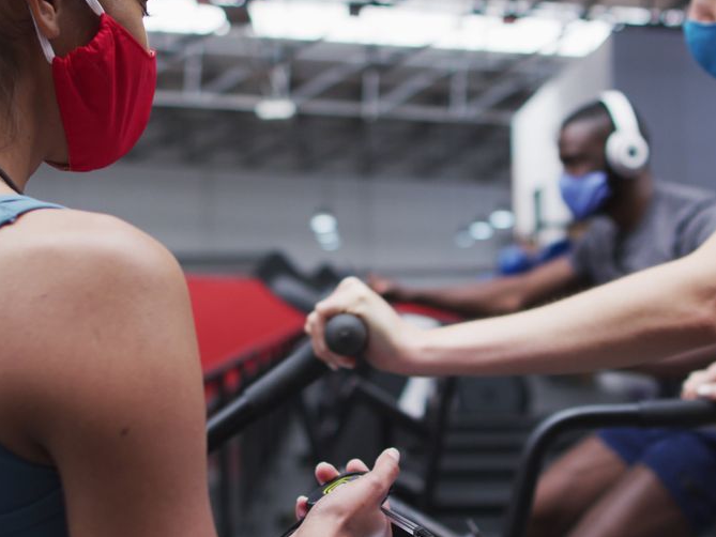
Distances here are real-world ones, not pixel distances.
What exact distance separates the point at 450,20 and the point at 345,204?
8.76 metres

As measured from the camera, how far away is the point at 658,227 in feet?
6.22

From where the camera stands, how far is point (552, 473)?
1921 mm

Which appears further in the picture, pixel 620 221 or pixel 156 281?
pixel 620 221

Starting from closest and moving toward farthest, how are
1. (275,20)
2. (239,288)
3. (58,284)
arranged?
(58,284) → (239,288) → (275,20)

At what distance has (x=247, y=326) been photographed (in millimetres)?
8239

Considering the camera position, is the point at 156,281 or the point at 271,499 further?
the point at 271,499

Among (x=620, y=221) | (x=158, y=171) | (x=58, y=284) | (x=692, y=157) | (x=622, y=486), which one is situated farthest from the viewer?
(x=158, y=171)

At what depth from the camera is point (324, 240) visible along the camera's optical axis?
18.2m

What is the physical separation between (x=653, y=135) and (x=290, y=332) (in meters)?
3.36

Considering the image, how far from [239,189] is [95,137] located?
1768 centimetres

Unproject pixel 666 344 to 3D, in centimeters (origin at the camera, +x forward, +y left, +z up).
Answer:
(85, -34, -9)

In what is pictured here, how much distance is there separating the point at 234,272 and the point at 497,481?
23.3 feet

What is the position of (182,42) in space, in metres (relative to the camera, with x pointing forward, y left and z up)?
(11.49, 2.61, 3.37)

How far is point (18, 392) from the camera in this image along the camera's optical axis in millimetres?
527

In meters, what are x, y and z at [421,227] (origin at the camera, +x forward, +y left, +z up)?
(18.92, -1.57, 1.02)

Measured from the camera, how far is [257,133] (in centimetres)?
1729

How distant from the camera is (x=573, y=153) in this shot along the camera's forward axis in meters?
2.29

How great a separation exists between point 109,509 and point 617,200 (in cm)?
184

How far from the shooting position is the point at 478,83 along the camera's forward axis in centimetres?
1390

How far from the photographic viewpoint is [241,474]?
3780mm

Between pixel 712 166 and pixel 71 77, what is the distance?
6.18m

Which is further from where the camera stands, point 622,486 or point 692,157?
point 692,157
